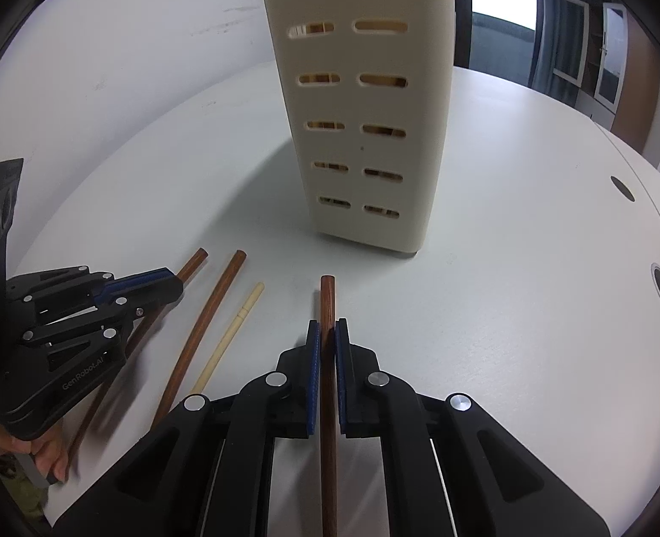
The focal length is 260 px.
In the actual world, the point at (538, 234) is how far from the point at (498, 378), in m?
0.124 m
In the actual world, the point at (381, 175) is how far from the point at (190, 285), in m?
0.138 m
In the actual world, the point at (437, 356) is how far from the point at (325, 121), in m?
0.122 m
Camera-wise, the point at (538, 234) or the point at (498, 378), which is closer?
the point at (498, 378)
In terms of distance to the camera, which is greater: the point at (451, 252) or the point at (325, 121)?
the point at (451, 252)
